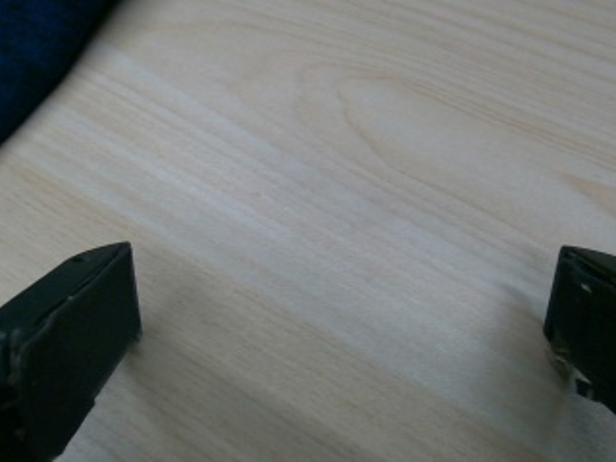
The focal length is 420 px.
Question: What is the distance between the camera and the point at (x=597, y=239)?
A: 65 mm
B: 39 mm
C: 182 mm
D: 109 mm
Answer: D

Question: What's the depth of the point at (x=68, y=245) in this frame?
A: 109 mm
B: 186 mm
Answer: A

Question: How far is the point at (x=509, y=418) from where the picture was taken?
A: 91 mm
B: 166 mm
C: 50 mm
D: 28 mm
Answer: A

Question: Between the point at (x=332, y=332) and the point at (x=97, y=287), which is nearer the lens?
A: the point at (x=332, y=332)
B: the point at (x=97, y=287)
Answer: B

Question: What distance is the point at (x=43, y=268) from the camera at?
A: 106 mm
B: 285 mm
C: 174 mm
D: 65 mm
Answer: A

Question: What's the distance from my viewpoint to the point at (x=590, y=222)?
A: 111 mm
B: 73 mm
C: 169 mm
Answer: A

